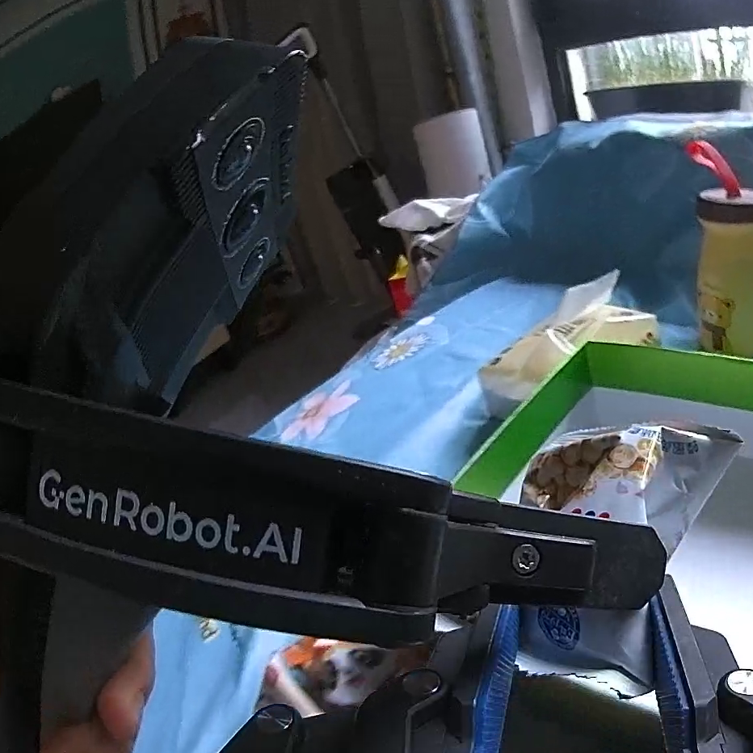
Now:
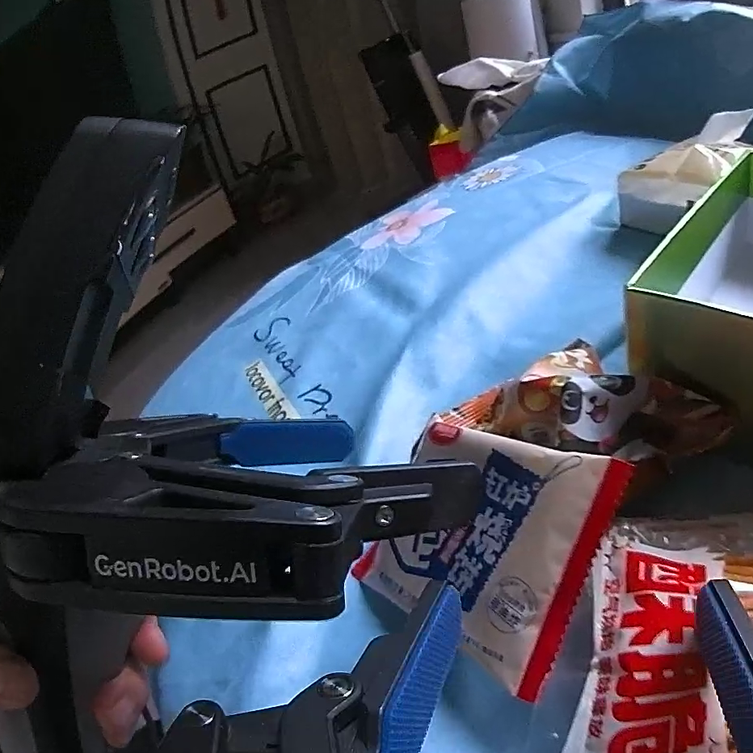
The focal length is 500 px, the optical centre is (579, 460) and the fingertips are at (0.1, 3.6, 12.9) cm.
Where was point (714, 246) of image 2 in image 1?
[549, 442]
